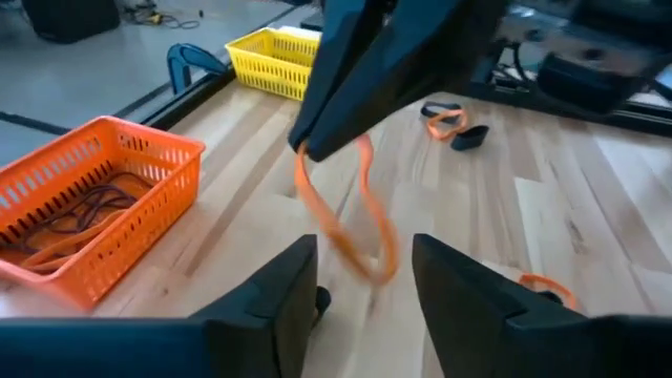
Relative to the gripper, the orange basket at [112, 146] is on the left.
With respect to the fingers, the yellow basket at [278, 62] is located on the left.
The range from the camera to the orange basket at [112, 146] is 31.6 cm.
The yellow basket at [278, 62] lies ahead of the gripper tips, along the gripper axis, by 39.0 cm.
